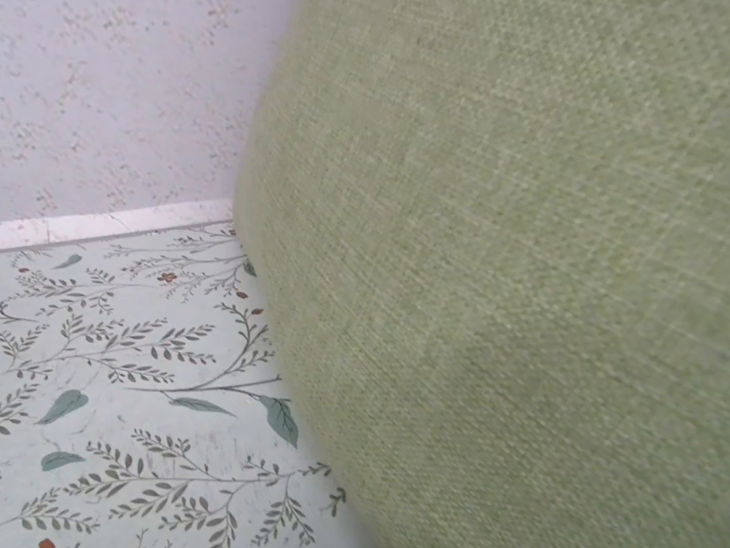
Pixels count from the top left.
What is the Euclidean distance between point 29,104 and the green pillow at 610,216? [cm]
I'd say 45.7 cm.
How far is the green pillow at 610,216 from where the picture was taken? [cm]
Somewhere near 14.5 cm.
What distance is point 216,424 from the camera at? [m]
Looks like 0.285 m.
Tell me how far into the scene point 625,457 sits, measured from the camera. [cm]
It's about 14.6 cm away.
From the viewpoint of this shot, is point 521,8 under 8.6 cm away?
no
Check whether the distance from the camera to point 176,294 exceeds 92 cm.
no
